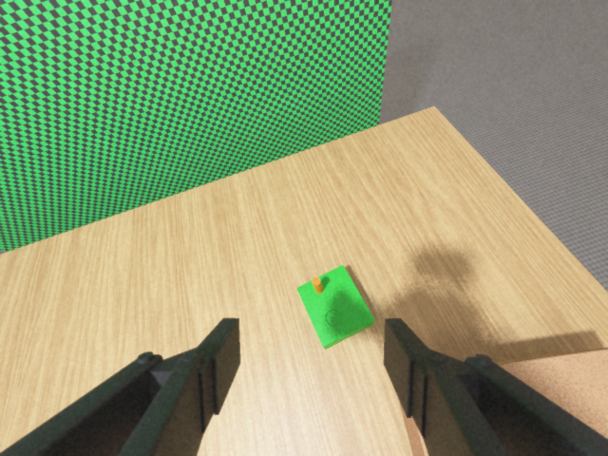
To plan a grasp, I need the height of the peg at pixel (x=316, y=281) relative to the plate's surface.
1.4 in.
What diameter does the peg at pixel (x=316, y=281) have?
0.4 in.
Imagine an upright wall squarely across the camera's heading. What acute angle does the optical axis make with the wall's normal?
60°.
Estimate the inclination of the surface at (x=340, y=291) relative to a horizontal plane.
0°.
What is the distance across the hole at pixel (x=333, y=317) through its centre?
0.7 in.
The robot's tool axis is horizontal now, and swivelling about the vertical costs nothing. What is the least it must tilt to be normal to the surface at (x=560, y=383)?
90°.
